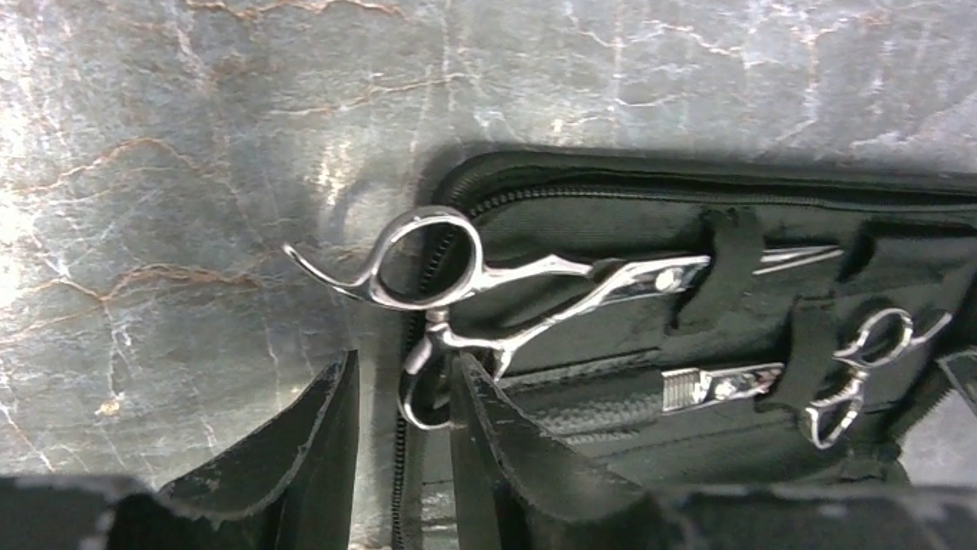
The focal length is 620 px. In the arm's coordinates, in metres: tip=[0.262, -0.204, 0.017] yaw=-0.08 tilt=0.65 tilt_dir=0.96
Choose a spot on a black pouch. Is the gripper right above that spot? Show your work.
Black pouch: pixel (578, 206)
Going straight down, the gripper lands at: (402, 366)
Offset right in the image ≈ 0.044 m
Offset up in the image ≈ 0.037 m
Image right, in the arm's axes = (cos(yaw), sin(yaw)) = (cos(-0.08), sin(-0.08)) = (0.997, -0.080)
Image up, in the arm's axes = (-sin(yaw), cos(yaw)) = (0.080, 0.997)
Move = offset right × image right + offset up × image up = 0.044 × (0.997, -0.080) + 0.037 × (0.080, 0.997) = (0.047, 0.033) m
Goal = tip + move = (0.262, -0.204) + (0.047, 0.033) = (0.309, -0.171) m
Distance to move = √(0.047² + 0.033²) = 0.057 m
Lined up (within 0.02 m)? 0.057 ≥ 0.02, so no
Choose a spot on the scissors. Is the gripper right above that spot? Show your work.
Scissors: pixel (666, 274)
Going straight down, the gripper lands at: (402, 366)
Offset right in the image ≈ 0.072 m
Offset up in the image ≈ 0.017 m
Image right, in the arm's axes = (cos(yaw), sin(yaw)) = (cos(-0.08), sin(-0.08)) = (0.997, -0.080)
Image up, in the arm's axes = (-sin(yaw), cos(yaw)) = (0.080, 0.997)
Move = offset right × image right + offset up × image up = 0.072 × (0.997, -0.080) + 0.017 × (0.080, 0.997) = (0.073, 0.011) m
Goal = tip + move = (0.262, -0.204) + (0.073, 0.011) = (0.335, -0.193) m
Distance to move = √(0.073² + 0.011²) = 0.074 m
Lined up (within 0.02 m)? 0.074 ≥ 0.02, so no
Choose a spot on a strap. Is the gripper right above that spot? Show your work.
Strap: pixel (738, 242)
Going straight down, the gripper lands at: (402, 366)
Offset right in the image ≈ 0.093 m
Offset up in the image ≈ 0.025 m
Image right, in the arm's axes = (cos(yaw), sin(yaw)) = (cos(-0.08), sin(-0.08)) = (0.997, -0.080)
Image up, in the arm's axes = (-sin(yaw), cos(yaw)) = (0.080, 0.997)
Move = offset right × image right + offset up × image up = 0.093 × (0.997, -0.080) + 0.025 × (0.080, 0.997) = (0.095, 0.017) m
Goal = tip + move = (0.262, -0.204) + (0.095, 0.017) = (0.357, -0.187) m
Distance to move = √(0.095² + 0.017²) = 0.097 m
Lined up (within 0.02 m)? 0.097 ≥ 0.02, so no
